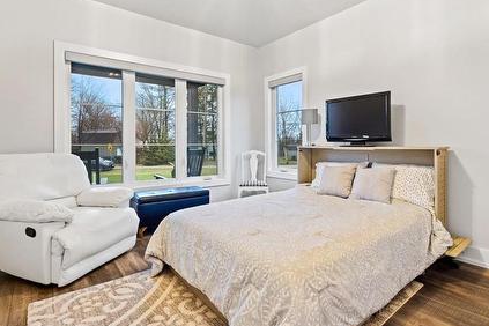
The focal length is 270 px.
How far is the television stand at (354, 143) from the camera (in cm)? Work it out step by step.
Edge pixels: (339, 144), (368, 142)
Real size ≈ 31.0 cm
Size in pixels = sqrt((368 - 339)^2 + (144 - 142)^2) = 29 px
Distance = focal length * real size / size in pixels = 270 * 31.0 / 29 = 288.6 cm
